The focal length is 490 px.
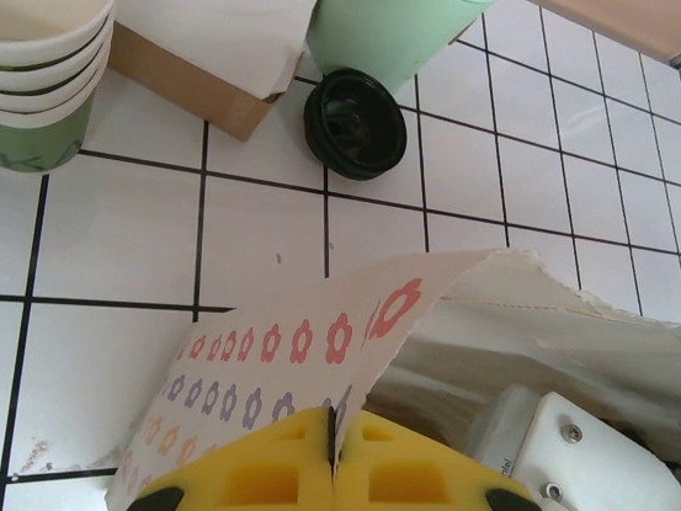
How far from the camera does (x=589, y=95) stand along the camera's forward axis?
0.613 meters

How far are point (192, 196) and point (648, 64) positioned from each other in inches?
27.22

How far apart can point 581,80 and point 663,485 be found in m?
0.585

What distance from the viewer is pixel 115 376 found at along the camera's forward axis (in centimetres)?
29.6

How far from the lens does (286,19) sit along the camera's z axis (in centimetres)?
36.7

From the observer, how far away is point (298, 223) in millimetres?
381

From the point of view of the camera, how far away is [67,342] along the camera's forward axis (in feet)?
0.946

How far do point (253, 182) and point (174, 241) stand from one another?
7.6 centimetres

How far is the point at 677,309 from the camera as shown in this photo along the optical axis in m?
0.596

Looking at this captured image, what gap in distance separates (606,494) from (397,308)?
3.87 inches

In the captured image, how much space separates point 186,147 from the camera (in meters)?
0.352

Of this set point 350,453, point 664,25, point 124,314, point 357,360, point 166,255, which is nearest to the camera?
point 350,453

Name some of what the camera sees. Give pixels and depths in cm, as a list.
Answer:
- loose black lid (355, 122): 41.2 cm

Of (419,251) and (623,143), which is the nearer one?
(419,251)

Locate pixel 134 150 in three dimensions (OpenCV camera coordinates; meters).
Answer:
(-0.143, -0.073, 0.334)

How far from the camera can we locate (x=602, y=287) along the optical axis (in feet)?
1.766

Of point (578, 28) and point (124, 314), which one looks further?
point (578, 28)

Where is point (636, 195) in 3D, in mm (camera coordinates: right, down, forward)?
(367, -75, 611)
